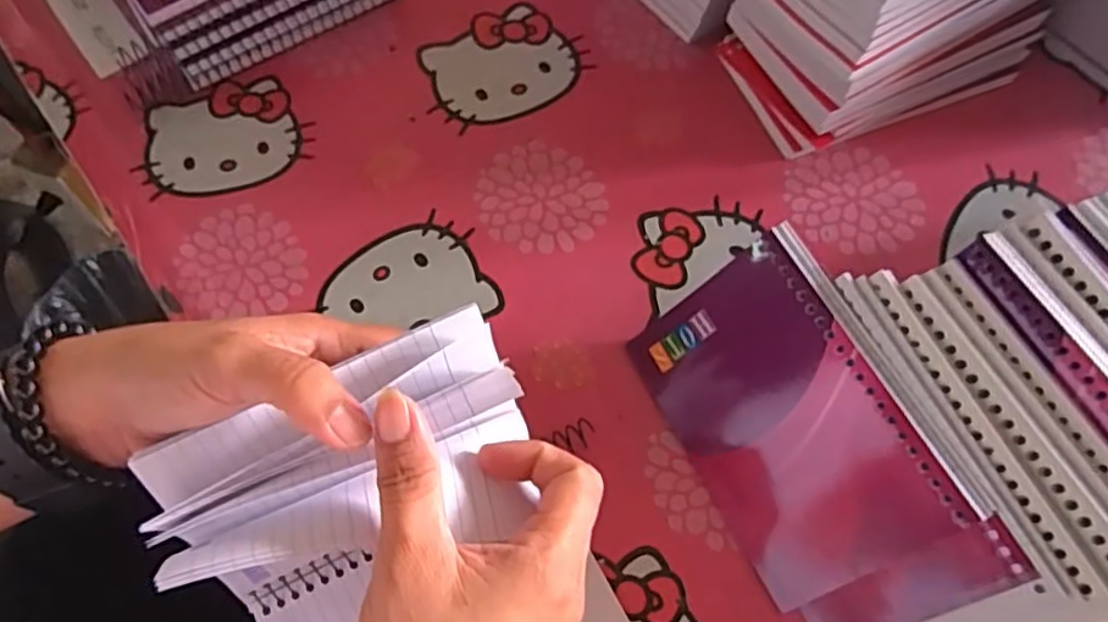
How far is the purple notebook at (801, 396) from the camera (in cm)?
29.4
